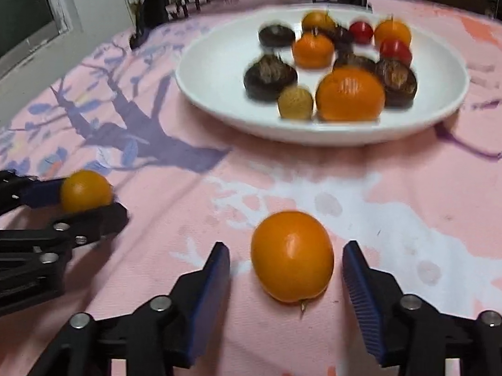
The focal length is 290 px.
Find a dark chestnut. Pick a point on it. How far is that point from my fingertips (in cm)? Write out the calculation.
Where the fingertips would meet: pixel (288, 254), depth ≈ 12.9 cm
Dark chestnut: pixel (265, 79), depth ≈ 20.2 cm
Forward = object depth − fingertip depth = 20.2 − 12.9 = 7.3 cm
Right of the fingertips ≈ -1.6 cm
Down from the fingertips ≈ -10.8 cm
Total distance = √(forward² + right² + down²) = √(7.3² + (-1.6)² + (-10.8)²) = 13.1 cm
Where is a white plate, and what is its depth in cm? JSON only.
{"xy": [211, 67], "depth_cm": 25.3}
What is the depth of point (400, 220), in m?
0.145
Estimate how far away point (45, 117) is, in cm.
28.0
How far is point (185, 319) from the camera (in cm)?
7.2
